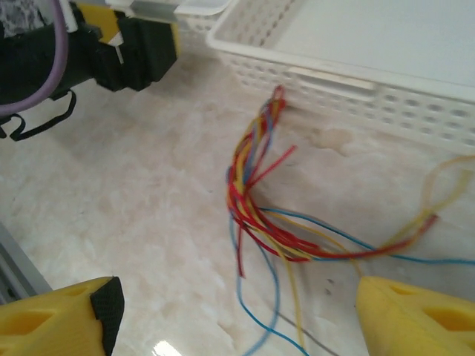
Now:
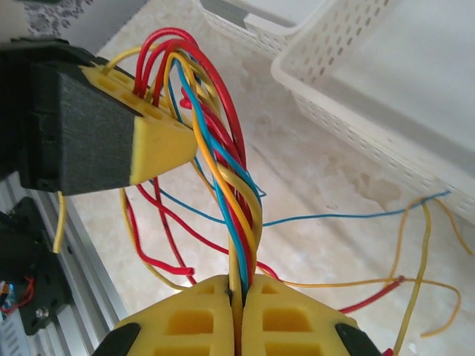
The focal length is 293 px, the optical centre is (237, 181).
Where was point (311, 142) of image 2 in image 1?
[259, 114]
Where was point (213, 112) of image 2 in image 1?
moved
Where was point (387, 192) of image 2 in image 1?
[339, 138]
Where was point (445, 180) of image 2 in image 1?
[383, 81]
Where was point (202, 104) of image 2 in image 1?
moved
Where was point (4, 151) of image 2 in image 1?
moved
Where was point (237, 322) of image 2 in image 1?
on the gripper
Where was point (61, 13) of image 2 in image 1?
out of view
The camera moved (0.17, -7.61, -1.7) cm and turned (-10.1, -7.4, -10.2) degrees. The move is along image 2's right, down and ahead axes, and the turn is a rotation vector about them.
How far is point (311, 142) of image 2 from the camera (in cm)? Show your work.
Same point in image 1: (259, 114)
Lens distortion: small
With the camera's turn undone = (259, 114) rotated by (10.1, 7.4, 10.2) degrees = (317, 64)
Disparity in y = 64 - 142 = -78 px
Pixels from centre = 64 - 181 = -117 px
Depth = (focal length · move down - pixels from centre · move ahead) / disparity = (293 · (-7.61) - (-117) · (-1.7)) / (-78) = (-2229.73 - 198.9) / (-78) = -2428.63 / (-78) = 31.1 cm
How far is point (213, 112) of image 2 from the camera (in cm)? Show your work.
Same point in image 1: it moved, so can't triangulate
Depth by eye ≈ 8.6 cm
